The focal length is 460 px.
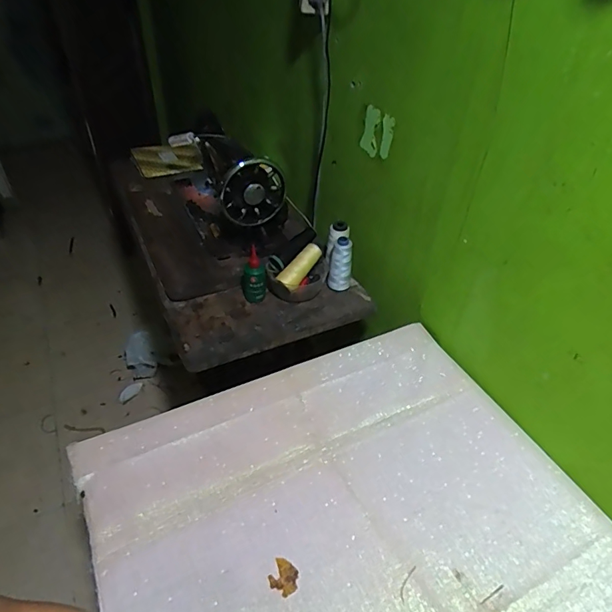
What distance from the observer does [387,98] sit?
0.767 m

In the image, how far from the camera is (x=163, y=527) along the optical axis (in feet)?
1.889

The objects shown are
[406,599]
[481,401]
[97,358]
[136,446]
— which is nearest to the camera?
[406,599]

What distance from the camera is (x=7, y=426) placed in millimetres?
1462

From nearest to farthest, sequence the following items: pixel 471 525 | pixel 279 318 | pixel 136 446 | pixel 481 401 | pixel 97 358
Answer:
pixel 471 525, pixel 136 446, pixel 481 401, pixel 279 318, pixel 97 358

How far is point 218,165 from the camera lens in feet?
3.515

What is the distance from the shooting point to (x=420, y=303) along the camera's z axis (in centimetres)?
84.1

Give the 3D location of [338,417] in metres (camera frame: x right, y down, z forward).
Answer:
(0.050, 0.171, 0.700)

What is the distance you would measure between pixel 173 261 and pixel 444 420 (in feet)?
2.046

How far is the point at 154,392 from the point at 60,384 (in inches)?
12.86

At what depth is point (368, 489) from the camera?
61.8 centimetres

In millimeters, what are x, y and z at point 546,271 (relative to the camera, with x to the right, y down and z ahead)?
(307, -45, 582)

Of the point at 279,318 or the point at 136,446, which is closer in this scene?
the point at 136,446

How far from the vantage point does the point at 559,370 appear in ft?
1.996

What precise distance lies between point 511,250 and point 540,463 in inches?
12.04

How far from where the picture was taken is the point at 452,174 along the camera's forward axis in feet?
2.214

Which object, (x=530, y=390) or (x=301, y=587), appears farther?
(x=530, y=390)

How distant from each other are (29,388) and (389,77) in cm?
152.5

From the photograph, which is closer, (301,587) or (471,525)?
(301,587)

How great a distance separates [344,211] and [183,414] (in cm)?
55.2

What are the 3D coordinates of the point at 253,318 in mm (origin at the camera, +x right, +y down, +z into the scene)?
(-99, 24, 859)

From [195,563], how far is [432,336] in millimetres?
524

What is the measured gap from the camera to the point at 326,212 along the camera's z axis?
105.5 centimetres
